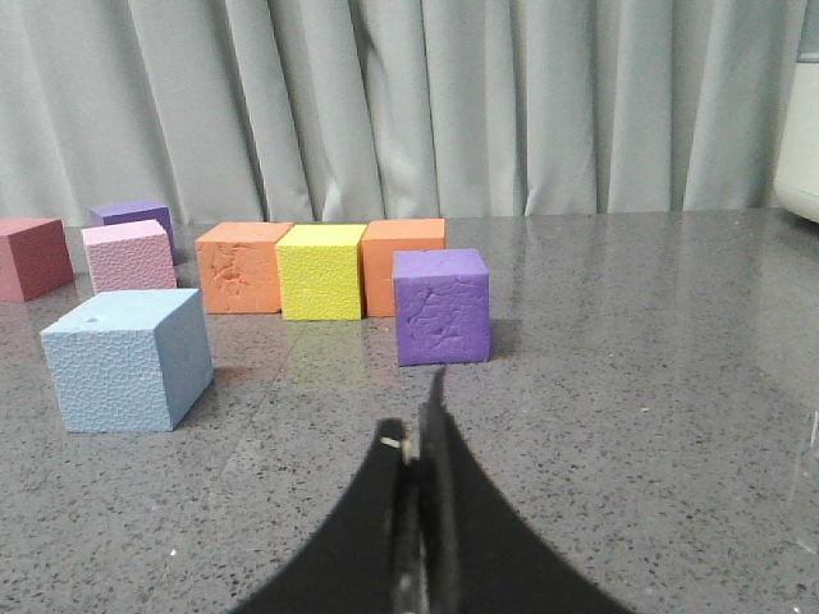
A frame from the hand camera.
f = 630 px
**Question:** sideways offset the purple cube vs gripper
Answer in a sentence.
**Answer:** The side-to-side move that centers the gripper on the purple cube is 1.7 centimetres right.

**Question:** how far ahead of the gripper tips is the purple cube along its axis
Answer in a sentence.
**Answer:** In the gripper's forward direction, the gap from the tips to the purple cube measures 25.7 centimetres.

